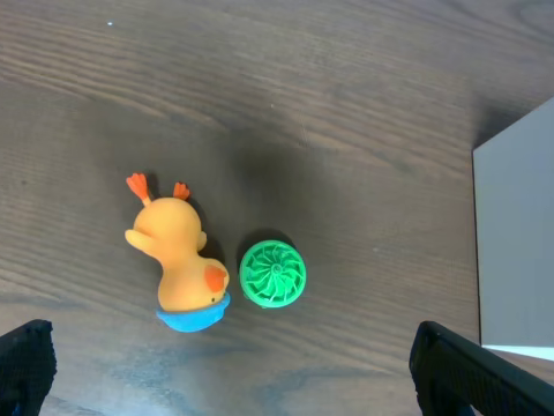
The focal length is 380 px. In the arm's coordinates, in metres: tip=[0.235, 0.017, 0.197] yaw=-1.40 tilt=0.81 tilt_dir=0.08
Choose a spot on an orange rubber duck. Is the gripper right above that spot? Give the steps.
Orange rubber duck: pixel (167, 236)
Spot straight below the gripper: (200, 344)
Error right in the picture: about -0.027 m
Error up in the picture: about 0.073 m
Picture right, in the arm's axes = (cos(yaw), sin(yaw)) = (cos(-1.40), sin(-1.40)) = (0.170, -0.985)
Picture up, in the arm's axes = (-sin(yaw), cos(yaw)) = (0.985, 0.170)
Move = error right * picture right + error up * picture up = -0.027 * (0.170, -0.985) + 0.073 * (0.985, 0.170) = (0.067, 0.039) m
New position = tip + move = (0.235, 0.017) + (0.067, 0.039) = (0.302, 0.056) m
Distance to move = sqrt(0.067^2 + 0.039^2) = 0.078 m
Lined up (within 0.02 m)? 0.078 >= 0.02, so no
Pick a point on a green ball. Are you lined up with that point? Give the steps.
Green ball: pixel (272, 264)
Spot straight below the gripper: (200, 344)
Error right in the picture: about 0.052 m
Error up in the picture: about 0.058 m
Picture right, in the arm's axes = (cos(yaw), sin(yaw)) = (cos(-1.40), sin(-1.40)) = (0.170, -0.985)
Picture up, in the arm's axes = (-sin(yaw), cos(yaw)) = (0.985, 0.170)
Move = error right * picture right + error up * picture up = 0.052 * (0.170, -0.985) + 0.058 * (0.985, 0.170) = (0.066, -0.041) m
New position = tip + move = (0.235, 0.017) + (0.066, -0.041) = (0.301, -0.024) m
Distance to move = sqrt(0.066^2 + (-0.041)^2) = 0.078 m
Lined up (within 0.02 m)? 0.078 >= 0.02, so no
